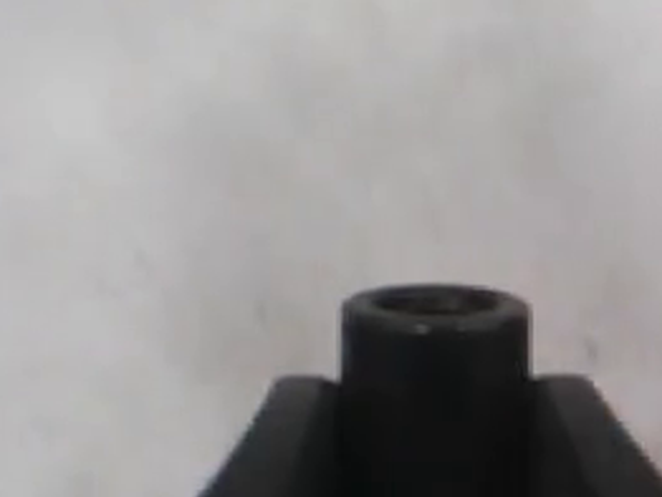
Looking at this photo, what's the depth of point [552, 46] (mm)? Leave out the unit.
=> 276
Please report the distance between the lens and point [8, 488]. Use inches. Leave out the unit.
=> 11.1
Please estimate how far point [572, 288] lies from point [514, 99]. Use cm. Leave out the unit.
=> 4.5
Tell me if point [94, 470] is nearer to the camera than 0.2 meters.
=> No.
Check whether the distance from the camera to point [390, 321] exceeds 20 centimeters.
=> No.
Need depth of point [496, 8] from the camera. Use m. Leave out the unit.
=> 0.281
